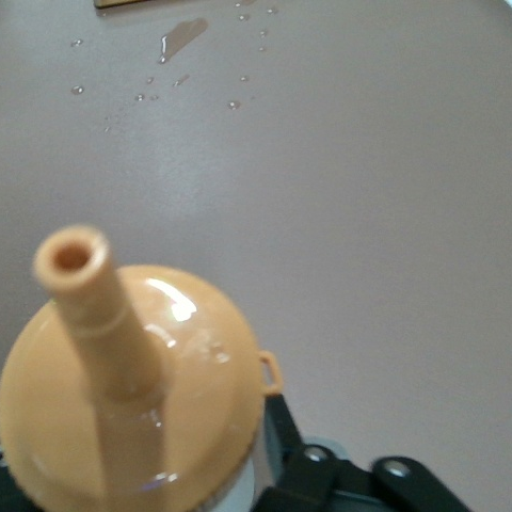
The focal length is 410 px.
Camera distance of the orange cap at pixel (130, 404)? Answer in cm. A rough figure will do. Answer in JSON.
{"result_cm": 9}
How much should the hand move in the plane normal to the approach direction to point right at the orange cap at pixel (130, 404)? Answer in cm. A rough figure will do. Answer in JSON. Count right and up as positive.
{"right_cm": -1, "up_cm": 3}
